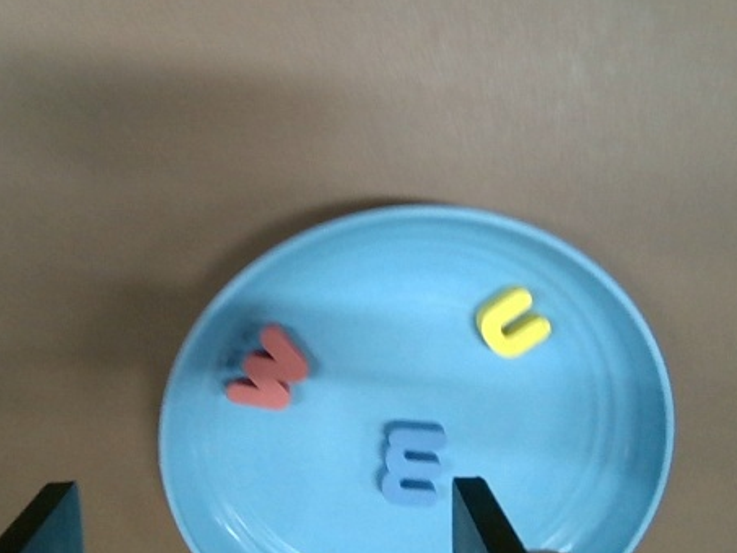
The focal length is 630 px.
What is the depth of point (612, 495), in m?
0.258
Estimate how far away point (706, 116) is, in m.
0.232
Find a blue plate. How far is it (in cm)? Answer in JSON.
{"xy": [282, 511], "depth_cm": 27.0}
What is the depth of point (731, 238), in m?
0.243
